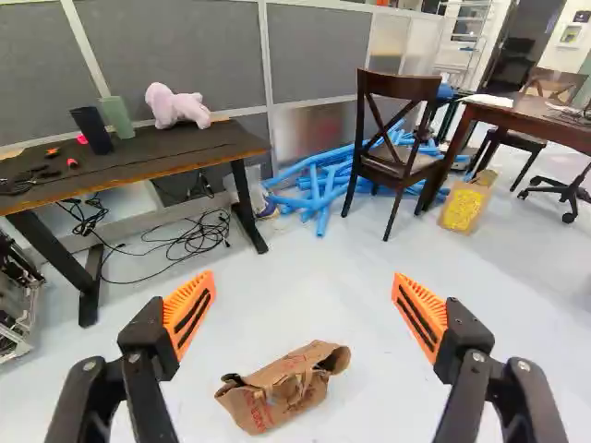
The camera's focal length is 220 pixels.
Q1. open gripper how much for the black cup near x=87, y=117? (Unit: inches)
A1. About 3.4 in across.

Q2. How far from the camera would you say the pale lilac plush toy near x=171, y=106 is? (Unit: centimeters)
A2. Close to 105.3 cm.

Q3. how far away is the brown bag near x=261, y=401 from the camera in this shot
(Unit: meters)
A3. Somewhere near 0.621 m.

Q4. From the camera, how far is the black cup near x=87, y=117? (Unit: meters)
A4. 0.792 m or so.

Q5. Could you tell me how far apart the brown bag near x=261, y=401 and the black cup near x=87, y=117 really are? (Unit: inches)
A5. About 45.1 in, straight-line.

